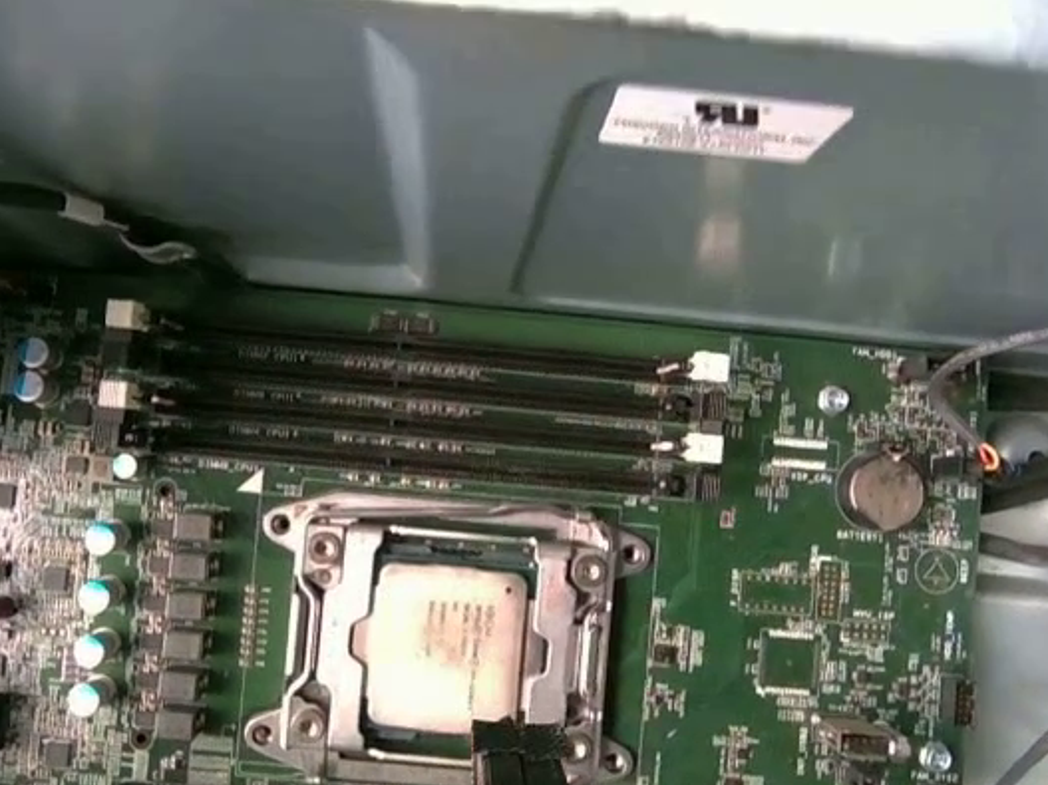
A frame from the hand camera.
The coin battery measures 24mm across.
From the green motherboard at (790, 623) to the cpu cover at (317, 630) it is 127mm.
